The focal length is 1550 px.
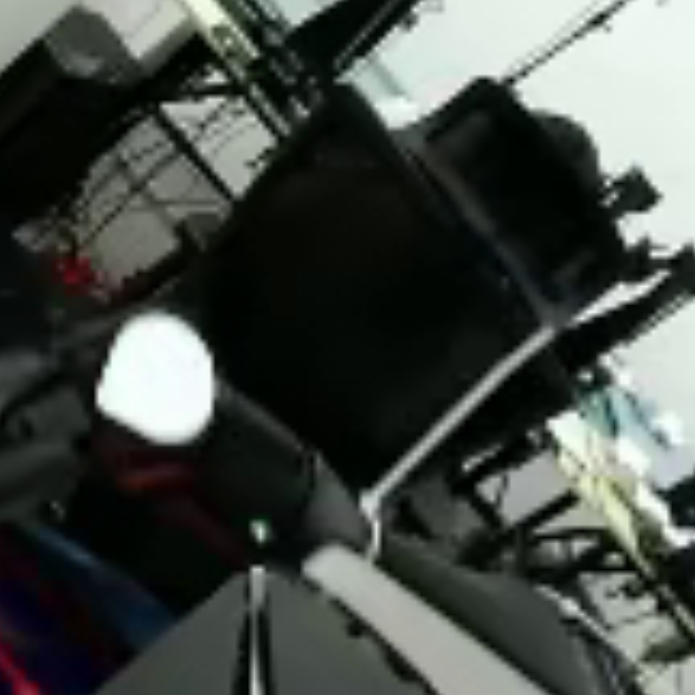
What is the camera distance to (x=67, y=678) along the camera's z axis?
0.989 meters

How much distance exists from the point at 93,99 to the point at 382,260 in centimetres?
109.3

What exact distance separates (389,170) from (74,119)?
3.667ft

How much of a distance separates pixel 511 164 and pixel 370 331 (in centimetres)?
27.6

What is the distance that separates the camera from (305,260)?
2.001 metres

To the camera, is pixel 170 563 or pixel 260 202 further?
pixel 260 202

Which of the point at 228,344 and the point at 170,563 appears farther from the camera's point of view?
the point at 228,344

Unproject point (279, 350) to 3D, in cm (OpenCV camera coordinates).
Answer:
(-8.9, 0.4, 203.5)

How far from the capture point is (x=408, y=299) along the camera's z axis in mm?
1969

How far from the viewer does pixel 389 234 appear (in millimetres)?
1961

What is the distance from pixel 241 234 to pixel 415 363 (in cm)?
28.4

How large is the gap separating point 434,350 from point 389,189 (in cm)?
21.1

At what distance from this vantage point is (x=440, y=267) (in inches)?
76.72

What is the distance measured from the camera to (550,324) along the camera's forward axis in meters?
1.970

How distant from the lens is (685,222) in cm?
498.0

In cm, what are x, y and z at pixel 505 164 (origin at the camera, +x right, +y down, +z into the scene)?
(19.7, -23.1, 196.9)

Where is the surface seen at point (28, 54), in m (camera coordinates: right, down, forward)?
(-0.559, -0.516, 2.702)

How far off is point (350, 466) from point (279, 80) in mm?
1047

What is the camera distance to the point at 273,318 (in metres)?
2.029

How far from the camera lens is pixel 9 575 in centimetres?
100.3
